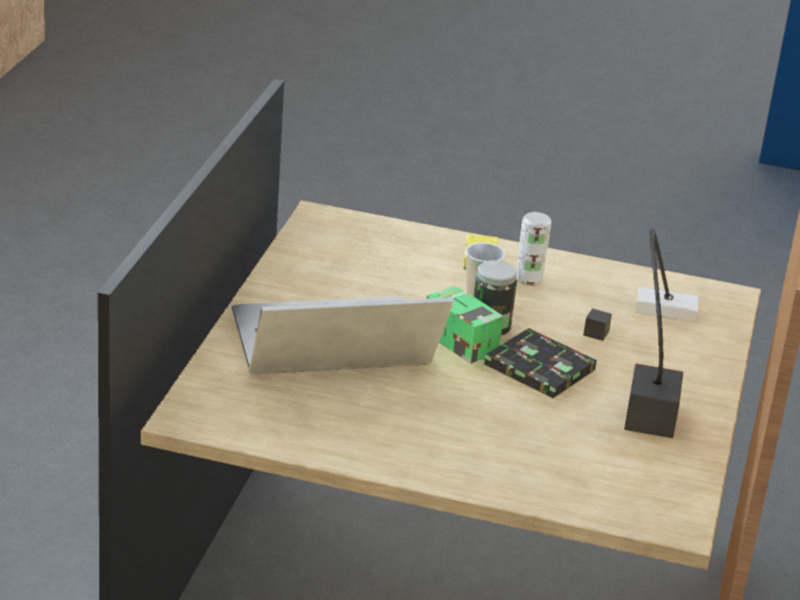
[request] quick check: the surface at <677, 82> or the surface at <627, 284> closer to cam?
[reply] the surface at <627, 284>
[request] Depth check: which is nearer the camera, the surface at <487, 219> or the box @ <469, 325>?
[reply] the box @ <469, 325>
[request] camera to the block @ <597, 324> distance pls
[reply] 335 centimetres
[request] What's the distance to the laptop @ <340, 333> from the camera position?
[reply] 310 centimetres
